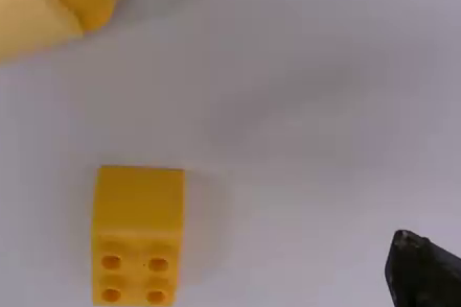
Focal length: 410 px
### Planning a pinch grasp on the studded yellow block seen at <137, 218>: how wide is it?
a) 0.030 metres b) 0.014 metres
a

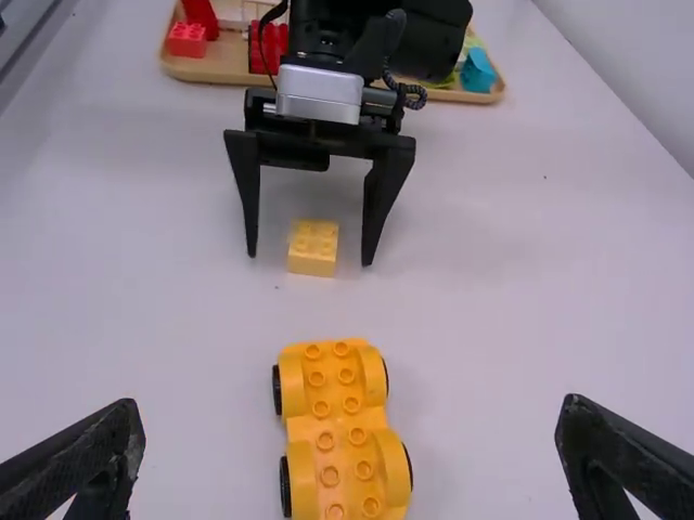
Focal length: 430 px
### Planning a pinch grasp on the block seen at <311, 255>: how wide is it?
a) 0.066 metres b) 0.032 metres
b

